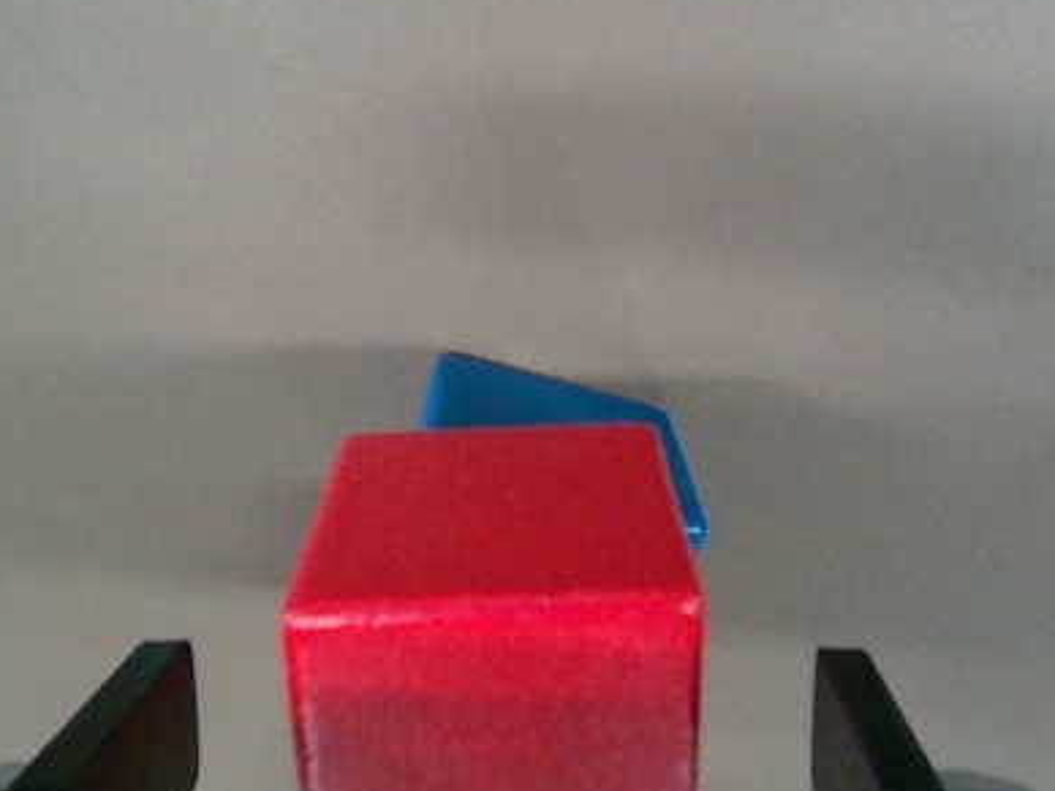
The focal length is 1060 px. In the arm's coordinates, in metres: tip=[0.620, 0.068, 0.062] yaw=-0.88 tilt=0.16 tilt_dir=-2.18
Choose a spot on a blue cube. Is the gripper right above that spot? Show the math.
Blue cube: pixel (490, 395)
Spot straight below the gripper: (516, 675)
Gap right in the image ≈ -0.005 m
Gap up in the image ≈ 0.026 m
Image right, in the arm's axes = (cos(yaw), sin(yaw)) = (cos(-0.88), sin(-0.88)) = (0.637, -0.771)
Image up, in the arm's axes = (-sin(yaw), cos(yaw)) = (0.771, 0.637)
Move = gap right × image right + gap up × image up = -0.005 × (0.637, -0.771) + 0.026 × (0.771, 0.637) = (0.017, 0.020) m
Target = tip + move = (0.620, 0.068) + (0.017, 0.020) = (0.637, 0.088) m
Length of the move = √(0.017² + 0.020²) = 0.026 m
Lined up (within 0.02 m)? 0.026 ≥ 0.02, so no
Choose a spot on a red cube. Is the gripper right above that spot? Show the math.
Red cube: pixel (490, 697)
Spot straight below the gripper: (516, 675)
Gap right in the image ≈ -0.002 m
Gap up in the image ≈ 0.020 m (measured in the arm's xy plane; from this camera angle, the point appears below the landing spot)
Image right, in the arm's axes = (cos(yaw), sin(yaw)) = (cos(-0.88), sin(-0.88)) = (0.637, -0.771)
Image up, in the arm's axes = (-sin(yaw), cos(yaw)) = (0.771, 0.637)
Move = gap right × image right + gap up × image up = -0.002 × (0.637, -0.771) + 0.020 × (0.771, 0.637) = (0.014, 0.014) m
Target = tip + move = (0.620, 0.068) + (0.014, 0.014) = (0.634, 0.082) m
Length of the move = √(0.014² + 0.014²) = 0.01980 m
Lined up (within 0.02 m)? 0.01980 < 0.02, so yes
